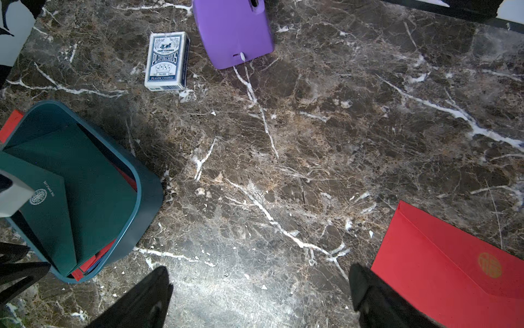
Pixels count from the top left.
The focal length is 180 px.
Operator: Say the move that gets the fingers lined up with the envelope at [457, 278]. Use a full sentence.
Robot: To line the gripper up with the envelope at [457, 278], it should move 24.9 centimetres to the right and 13.1 centimetres down.
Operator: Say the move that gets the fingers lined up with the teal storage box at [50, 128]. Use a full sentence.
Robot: To line the gripper up with the teal storage box at [50, 128], it should move 35.0 centimetres to the left and 0.9 centimetres up.
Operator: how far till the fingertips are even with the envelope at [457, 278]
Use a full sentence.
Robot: The axial distance from the jaws to the envelope at [457, 278] is 8.9 centimetres.
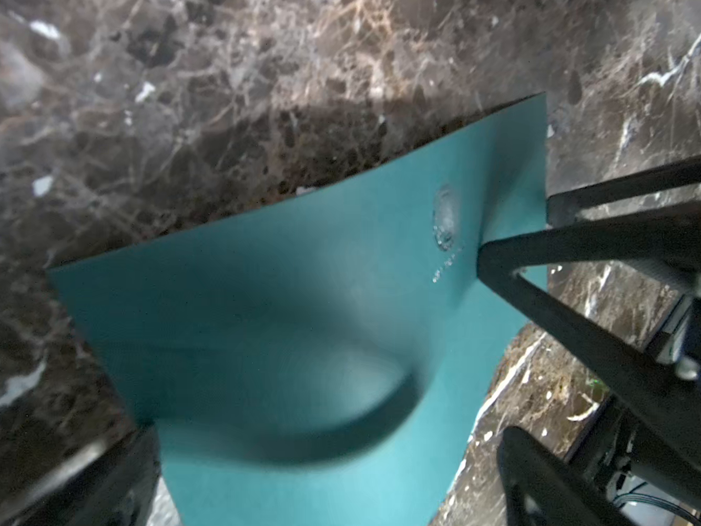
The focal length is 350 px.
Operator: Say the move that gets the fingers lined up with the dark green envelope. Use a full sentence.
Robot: To line the gripper up with the dark green envelope, it should move 0.4 centimetres to the left and 1.1 centimetres up.
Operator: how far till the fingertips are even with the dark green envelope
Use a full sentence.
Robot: The axial distance from the jaws to the dark green envelope is 2.6 centimetres.
